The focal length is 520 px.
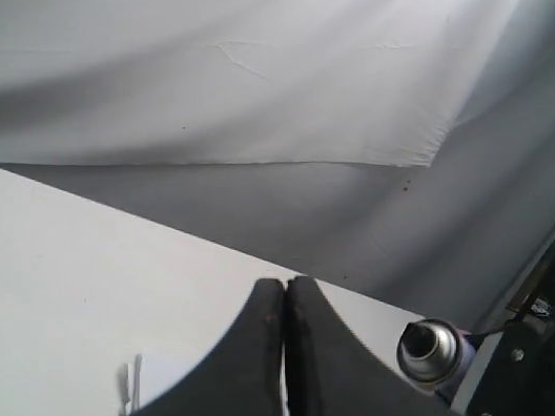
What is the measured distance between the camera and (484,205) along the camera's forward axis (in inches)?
52.82

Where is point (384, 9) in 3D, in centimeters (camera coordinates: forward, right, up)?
(102.6, 21.2, 39.5)

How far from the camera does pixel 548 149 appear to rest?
4.235 ft

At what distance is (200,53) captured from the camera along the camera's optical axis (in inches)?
38.38

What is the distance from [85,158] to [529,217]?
3.638ft

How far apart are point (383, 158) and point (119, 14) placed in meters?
0.648

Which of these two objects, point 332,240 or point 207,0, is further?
point 332,240

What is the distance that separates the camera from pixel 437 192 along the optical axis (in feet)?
4.293

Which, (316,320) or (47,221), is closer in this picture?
(316,320)

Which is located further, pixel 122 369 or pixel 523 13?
pixel 523 13

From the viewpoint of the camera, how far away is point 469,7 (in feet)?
3.471

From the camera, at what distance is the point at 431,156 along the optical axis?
1.226m

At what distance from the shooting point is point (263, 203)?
1.203 metres

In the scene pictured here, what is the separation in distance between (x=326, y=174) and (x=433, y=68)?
0.330 metres

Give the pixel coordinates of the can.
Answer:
(429,352)

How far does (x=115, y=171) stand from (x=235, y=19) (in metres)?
0.386

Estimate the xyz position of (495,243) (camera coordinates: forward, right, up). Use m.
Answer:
(1.399, 0.587, -0.094)

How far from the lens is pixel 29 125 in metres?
0.951
